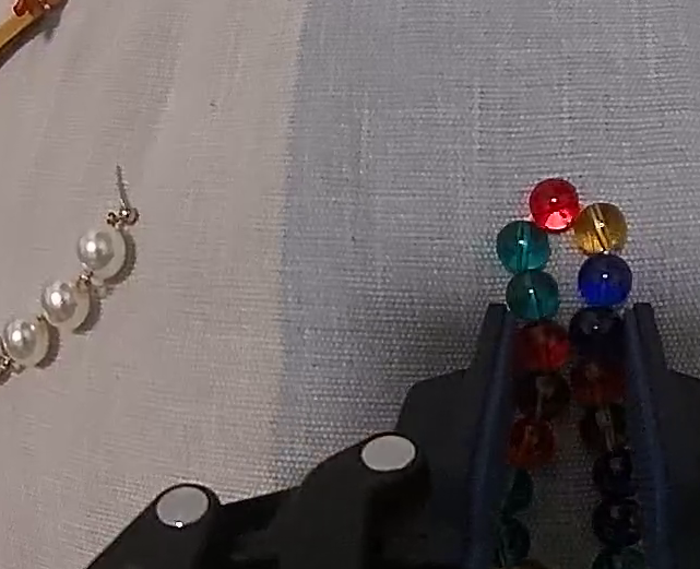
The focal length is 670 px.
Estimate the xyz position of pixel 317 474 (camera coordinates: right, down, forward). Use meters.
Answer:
(-0.005, 0.024, 0.083)

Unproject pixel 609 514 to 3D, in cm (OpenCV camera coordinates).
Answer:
(4.1, 4.1, 10.5)

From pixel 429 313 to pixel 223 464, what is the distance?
0.051 meters

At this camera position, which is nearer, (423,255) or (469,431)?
(469,431)

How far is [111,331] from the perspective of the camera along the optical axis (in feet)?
0.458

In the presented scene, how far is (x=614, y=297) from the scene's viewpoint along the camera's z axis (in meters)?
0.110

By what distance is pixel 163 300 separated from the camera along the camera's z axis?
137mm

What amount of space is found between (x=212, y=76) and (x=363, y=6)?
0.123 feet

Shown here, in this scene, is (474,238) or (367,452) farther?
(474,238)

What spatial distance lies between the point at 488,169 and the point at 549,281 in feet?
0.080

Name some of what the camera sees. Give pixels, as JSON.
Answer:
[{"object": "coloured glass bead bracelet", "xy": [569, 315]}]

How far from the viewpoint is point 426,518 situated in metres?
0.077

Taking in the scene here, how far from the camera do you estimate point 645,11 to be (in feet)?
0.393

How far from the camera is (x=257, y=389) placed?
0.128m

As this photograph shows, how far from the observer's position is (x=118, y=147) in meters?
0.148

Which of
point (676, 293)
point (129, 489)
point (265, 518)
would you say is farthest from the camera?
point (129, 489)

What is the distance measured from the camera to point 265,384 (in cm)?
12.8

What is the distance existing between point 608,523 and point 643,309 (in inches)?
1.50
